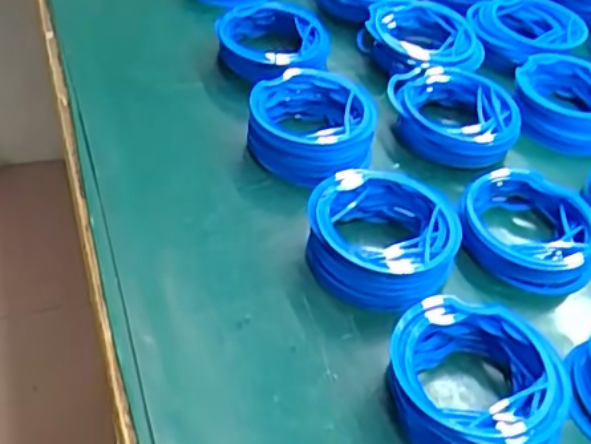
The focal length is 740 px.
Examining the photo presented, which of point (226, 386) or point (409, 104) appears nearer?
point (226, 386)

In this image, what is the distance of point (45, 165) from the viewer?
5.180 feet

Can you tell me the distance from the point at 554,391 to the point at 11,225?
1260mm

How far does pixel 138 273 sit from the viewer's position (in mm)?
486

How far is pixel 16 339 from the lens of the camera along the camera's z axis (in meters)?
1.279

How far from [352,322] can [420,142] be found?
0.196 m

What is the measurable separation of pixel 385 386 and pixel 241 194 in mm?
186

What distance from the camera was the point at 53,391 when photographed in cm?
120.5

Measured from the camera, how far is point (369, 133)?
1.885 ft

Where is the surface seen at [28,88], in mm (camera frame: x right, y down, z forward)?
(-531, -265, 1459)

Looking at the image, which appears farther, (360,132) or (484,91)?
(484,91)

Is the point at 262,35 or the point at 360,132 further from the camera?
the point at 262,35

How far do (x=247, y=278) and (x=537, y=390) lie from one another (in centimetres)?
19.1

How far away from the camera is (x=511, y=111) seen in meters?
0.608

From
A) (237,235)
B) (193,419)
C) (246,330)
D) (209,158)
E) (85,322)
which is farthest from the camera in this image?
(85,322)

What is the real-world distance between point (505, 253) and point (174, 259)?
22.8 centimetres

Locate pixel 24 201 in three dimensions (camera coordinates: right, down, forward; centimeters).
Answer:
(-55.4, -4.2, 150.0)

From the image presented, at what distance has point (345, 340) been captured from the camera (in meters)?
0.469

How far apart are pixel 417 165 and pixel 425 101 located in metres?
0.073

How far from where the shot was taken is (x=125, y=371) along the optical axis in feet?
1.416

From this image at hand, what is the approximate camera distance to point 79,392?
118.6cm

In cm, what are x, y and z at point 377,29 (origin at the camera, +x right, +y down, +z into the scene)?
(7.7, -17.9, 69.0)

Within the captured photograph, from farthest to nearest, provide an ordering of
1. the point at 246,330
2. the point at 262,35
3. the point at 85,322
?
1. the point at 85,322
2. the point at 262,35
3. the point at 246,330
